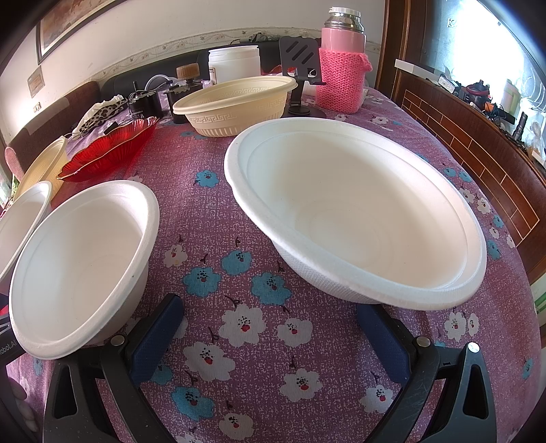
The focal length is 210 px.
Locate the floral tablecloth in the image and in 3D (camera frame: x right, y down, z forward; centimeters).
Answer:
(238,306), at (-1.7, 3.9, 10.9)

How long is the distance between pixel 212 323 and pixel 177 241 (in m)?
0.062

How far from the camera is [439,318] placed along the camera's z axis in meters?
0.098

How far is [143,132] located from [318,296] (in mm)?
235

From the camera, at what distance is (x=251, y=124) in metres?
0.189

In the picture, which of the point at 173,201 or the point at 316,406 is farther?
the point at 173,201

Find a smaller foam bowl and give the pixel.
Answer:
[81, 266]

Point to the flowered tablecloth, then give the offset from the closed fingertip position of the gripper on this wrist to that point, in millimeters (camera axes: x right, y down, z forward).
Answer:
(238,327), offset (-18, 12, -27)

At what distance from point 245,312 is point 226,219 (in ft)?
0.221

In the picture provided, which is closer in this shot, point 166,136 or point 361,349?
point 361,349

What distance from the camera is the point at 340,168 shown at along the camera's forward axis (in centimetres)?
14.0

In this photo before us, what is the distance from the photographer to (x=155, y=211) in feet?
0.328

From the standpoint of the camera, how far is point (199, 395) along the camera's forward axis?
0.079 metres

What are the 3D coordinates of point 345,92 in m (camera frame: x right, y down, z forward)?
(0.112, -0.213, 0.244)

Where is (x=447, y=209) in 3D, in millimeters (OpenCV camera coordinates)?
(113, -17, 98)

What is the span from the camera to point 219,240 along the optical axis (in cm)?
13.5

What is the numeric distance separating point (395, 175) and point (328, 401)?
15.1 centimetres

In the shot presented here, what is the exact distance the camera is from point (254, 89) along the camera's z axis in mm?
236

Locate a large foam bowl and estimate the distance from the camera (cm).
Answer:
[358, 218], 13.3 cm

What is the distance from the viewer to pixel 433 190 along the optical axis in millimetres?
108

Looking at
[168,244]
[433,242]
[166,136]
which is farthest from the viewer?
[166,136]
